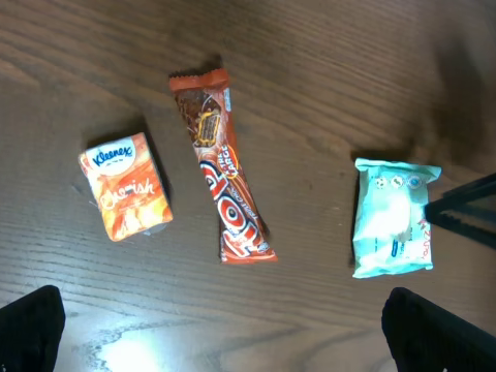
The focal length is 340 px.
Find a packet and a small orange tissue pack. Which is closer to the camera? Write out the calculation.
Packet: at (393, 228), depth: about 33.3 cm
Small orange tissue pack: at (118, 164), depth: about 25.6 cm
Compare the depths: 25.6 < 33.3
Closer: small orange tissue pack
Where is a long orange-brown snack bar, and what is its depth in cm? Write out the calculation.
Pixel: (200, 91)
Edge pixels: (197, 75), (247, 263)
Span in pixels = sqrt((247 - 197)^2 + (263 - 75)^2) = 195 px
Real span: about 16.7 cm
Depth = focal length * real span / span in pixels = 340 * 16.7 / 195 = 29.1 cm
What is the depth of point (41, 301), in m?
0.085
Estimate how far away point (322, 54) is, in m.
0.331
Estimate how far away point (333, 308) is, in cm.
35.5
